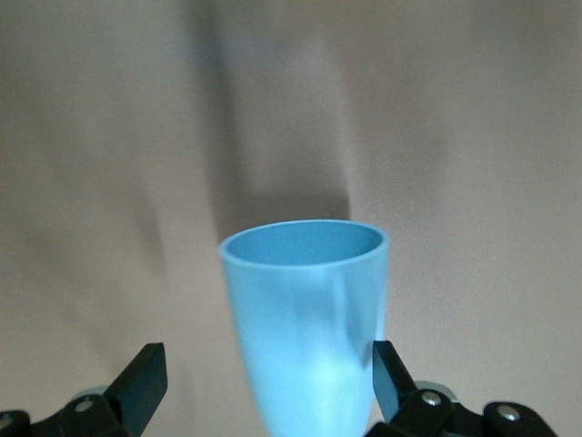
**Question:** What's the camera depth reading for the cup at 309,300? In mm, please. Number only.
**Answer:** 142

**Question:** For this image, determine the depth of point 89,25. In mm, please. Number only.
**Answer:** 188

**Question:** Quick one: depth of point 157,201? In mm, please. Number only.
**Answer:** 197

